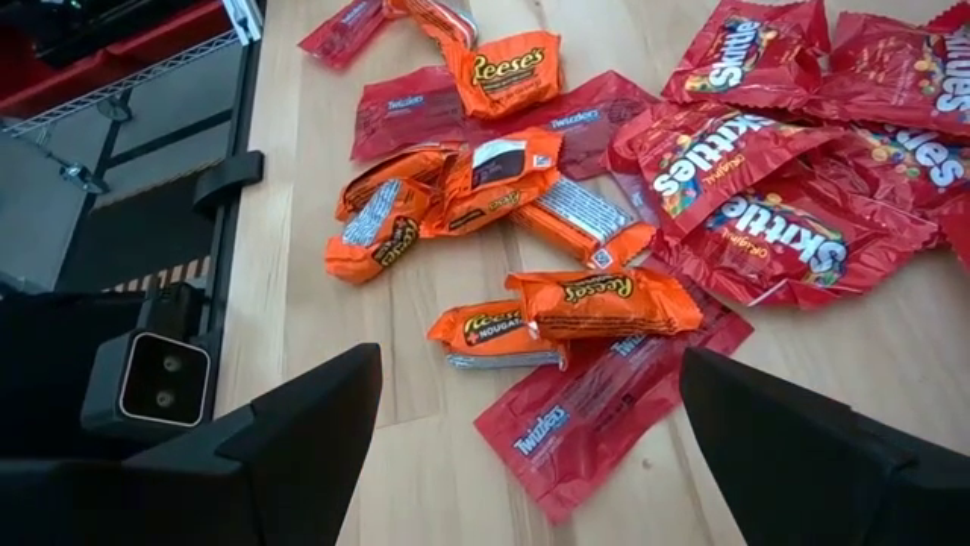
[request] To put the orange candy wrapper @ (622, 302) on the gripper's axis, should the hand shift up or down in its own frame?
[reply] down
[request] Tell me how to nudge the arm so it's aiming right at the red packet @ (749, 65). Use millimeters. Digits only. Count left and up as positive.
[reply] -112, 67
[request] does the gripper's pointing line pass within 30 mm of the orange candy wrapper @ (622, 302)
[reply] No
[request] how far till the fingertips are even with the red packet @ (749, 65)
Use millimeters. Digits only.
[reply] 154
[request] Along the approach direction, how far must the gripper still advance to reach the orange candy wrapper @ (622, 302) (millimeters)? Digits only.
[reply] 84
